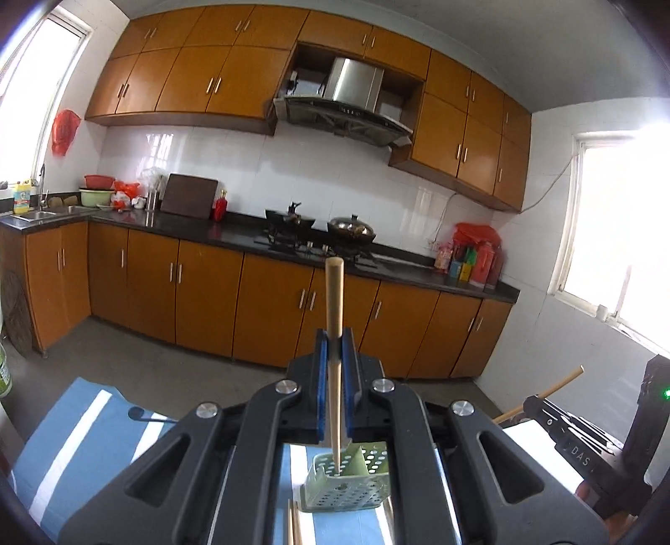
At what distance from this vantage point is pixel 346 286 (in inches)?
55.16

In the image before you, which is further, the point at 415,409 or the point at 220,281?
the point at 220,281

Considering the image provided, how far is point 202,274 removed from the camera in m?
1.26

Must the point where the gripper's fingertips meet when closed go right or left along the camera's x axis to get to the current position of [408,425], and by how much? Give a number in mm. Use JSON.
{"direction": "right", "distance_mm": 20}

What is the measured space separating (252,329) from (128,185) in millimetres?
1518

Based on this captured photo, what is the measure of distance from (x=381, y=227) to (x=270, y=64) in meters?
1.42

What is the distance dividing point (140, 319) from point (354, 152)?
187.8 cm

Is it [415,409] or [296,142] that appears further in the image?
[296,142]

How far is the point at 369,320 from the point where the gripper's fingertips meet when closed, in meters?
1.38

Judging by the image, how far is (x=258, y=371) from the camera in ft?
4.81

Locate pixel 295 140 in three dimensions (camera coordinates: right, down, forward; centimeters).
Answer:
(-28.6, -96.0, 167.0)

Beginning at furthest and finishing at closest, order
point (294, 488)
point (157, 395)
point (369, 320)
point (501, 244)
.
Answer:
1. point (501, 244)
2. point (369, 320)
3. point (157, 395)
4. point (294, 488)

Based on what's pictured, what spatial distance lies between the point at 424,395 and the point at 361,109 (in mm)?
1866

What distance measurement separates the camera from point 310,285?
4.499 feet

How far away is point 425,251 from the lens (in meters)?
2.02

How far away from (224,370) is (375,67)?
2176 mm

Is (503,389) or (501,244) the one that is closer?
(503,389)

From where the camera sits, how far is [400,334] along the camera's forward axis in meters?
1.54

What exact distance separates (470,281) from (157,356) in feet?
7.43

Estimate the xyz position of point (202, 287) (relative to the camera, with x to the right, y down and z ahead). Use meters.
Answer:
(-0.723, 0.075, 1.283)

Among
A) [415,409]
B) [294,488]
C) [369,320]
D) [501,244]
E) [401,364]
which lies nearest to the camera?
[415,409]

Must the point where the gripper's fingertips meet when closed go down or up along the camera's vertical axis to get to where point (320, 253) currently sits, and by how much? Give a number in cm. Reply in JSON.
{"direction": "up", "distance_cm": 14.8}

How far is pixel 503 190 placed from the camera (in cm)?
160.6

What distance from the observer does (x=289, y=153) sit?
168.8cm

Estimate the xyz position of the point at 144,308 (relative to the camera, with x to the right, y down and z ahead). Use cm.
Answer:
(-116.8, 21.3, 125.8)

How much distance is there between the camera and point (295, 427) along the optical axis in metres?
0.06

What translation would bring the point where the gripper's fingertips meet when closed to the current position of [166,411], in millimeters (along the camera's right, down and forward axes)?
(-811, 627, 779)
